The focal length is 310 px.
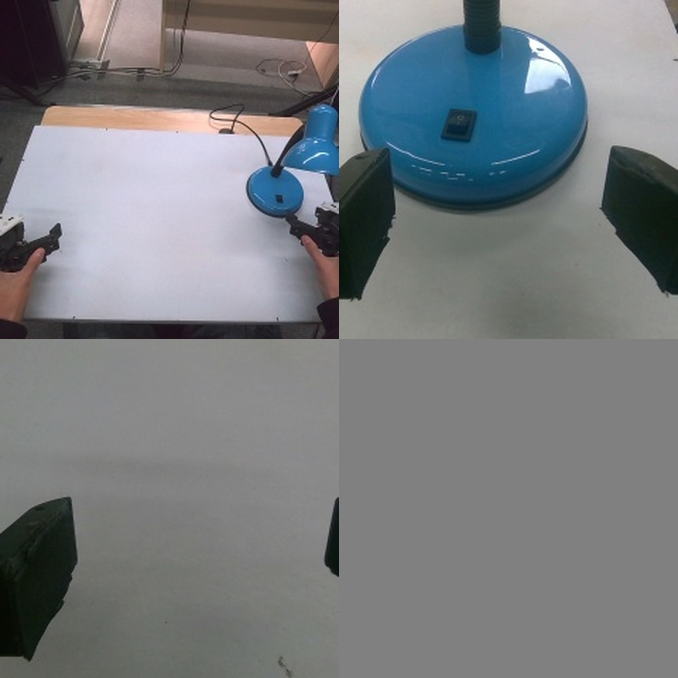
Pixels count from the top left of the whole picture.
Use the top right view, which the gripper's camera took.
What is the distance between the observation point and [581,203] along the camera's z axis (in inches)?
6.70

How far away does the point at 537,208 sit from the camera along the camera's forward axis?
167 mm

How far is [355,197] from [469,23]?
152 millimetres

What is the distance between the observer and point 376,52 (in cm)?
23.6

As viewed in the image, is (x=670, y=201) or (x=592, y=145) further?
(x=592, y=145)

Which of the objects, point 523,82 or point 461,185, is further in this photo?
point 523,82

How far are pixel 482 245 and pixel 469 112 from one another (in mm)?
72

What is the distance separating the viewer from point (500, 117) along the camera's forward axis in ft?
0.557

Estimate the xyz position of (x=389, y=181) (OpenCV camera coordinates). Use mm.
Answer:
(-38, 4, 95)

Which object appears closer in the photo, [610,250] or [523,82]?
[610,250]

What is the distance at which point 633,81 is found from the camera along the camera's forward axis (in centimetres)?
23.0

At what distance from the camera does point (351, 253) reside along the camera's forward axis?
0.069m

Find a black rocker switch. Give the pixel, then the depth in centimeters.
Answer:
[458, 126], 16.2 centimeters

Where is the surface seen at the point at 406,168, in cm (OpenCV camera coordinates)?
(-5.3, 0.0, 15.4)

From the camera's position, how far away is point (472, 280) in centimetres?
14.3

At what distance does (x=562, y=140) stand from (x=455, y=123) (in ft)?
0.192

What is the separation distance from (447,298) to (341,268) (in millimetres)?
78

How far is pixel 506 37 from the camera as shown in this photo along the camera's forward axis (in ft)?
0.689
